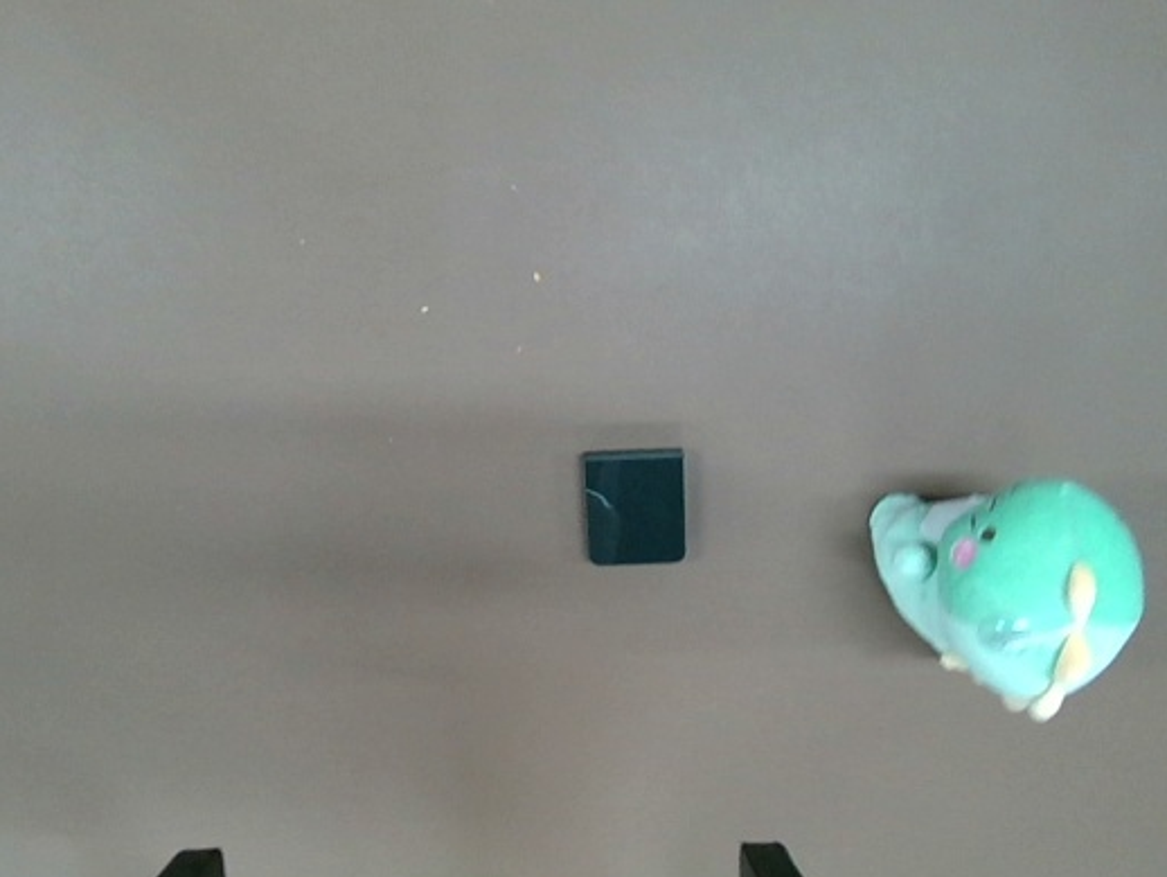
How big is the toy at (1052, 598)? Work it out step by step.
True span ≈ 15.2 cm
Edge pixels: (902, 614), (1144, 589)
Span in the image = √((1144 − 902)² + (614 − 589)²) = 243 px
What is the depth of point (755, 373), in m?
0.61
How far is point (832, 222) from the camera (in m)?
0.58
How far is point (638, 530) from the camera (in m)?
0.64
